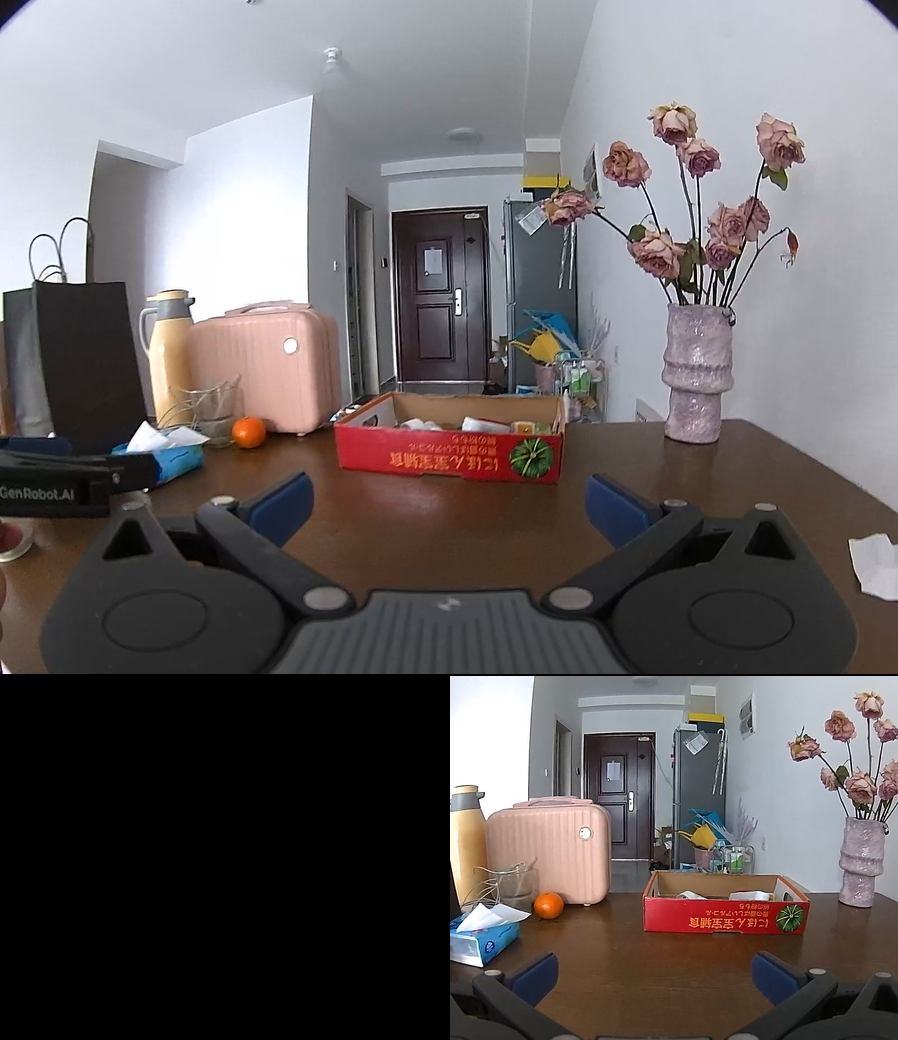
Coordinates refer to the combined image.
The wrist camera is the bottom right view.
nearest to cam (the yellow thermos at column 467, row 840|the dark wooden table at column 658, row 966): the dark wooden table
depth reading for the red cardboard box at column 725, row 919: 0.57 m
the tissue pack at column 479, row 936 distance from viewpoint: 0.40 m
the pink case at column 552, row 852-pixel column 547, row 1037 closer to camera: pixel column 547, row 1037
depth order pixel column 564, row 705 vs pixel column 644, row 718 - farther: pixel column 644, row 718
